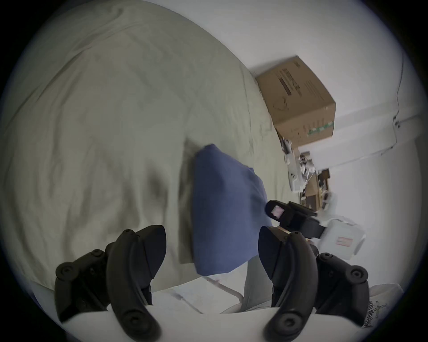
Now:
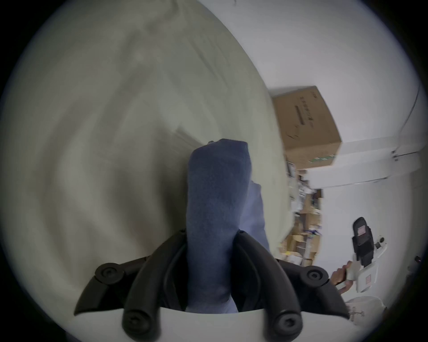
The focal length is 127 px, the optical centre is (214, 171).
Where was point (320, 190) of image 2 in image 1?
[328, 171]
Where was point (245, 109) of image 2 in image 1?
[194, 68]
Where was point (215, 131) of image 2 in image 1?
[131, 78]
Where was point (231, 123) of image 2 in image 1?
[162, 73]
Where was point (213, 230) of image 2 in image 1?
moved
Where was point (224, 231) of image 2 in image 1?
moved
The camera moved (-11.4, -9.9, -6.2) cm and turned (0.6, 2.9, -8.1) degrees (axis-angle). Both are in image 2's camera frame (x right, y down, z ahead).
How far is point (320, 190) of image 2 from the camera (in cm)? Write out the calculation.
Same point in image 1: (328, 171)
Lens distortion: too large to triangulate
Estimated depth ≈ 230.6 cm
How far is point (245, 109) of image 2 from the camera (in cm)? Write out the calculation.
Same point in image 1: (194, 68)
Lens distortion: too large to triangulate
Estimated depth ≈ 31.7 cm
